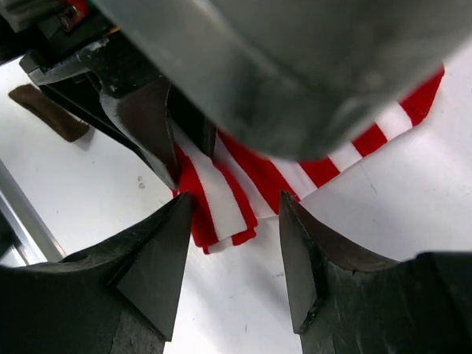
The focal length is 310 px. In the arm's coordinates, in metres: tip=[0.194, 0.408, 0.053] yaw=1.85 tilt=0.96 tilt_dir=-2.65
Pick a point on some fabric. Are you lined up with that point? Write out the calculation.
Fabric: at (235, 187)
Where the gripper would land, going straight down: (237, 199)
Error right in the picture ≈ -0.004 m
Error up in the picture ≈ 0.005 m
Picture right, in the arm's axes = (cos(yaw), sin(yaw)) = (cos(1.85), sin(1.85)) = (-0.276, 0.961)
Picture up, in the arm's axes = (-sin(yaw), cos(yaw)) = (-0.961, -0.276)
Move = error right · picture right + error up · picture up = -0.004 · (-0.276, 0.961) + 0.005 · (-0.961, -0.276) = (-0.004, -0.005) m
Target = tip + move = (0.194, 0.408) + (-0.004, -0.005) = (0.190, 0.403) m
Distance to move = √((-0.004)² + (-0.005)²) = 0.006 m
Lined up (within 0.02 m)? 0.006 < 0.02, so yes
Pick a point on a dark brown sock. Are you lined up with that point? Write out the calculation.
Dark brown sock: at (26, 95)
Where the gripper would land, going straight down: (237, 199)
Error right in the picture ≈ -0.163 m
Error up in the picture ≈ 0.069 m
Picture right, in the arm's axes = (cos(yaw), sin(yaw)) = (cos(1.85), sin(1.85)) = (-0.276, 0.961)
Picture up, in the arm's axes = (-sin(yaw), cos(yaw)) = (-0.961, -0.276)
Move = error right · picture right + error up · picture up = -0.163 · (-0.276, 0.961) + 0.069 · (-0.961, -0.276) = (-0.021, -0.176) m
Target = tip + move = (0.194, 0.408) + (-0.021, -0.176) = (0.173, 0.232) m
Distance to move = √((-0.021)² + (-0.176)²) = 0.177 m
Lined up (within 0.02 m)? 0.177 ≥ 0.02, so no
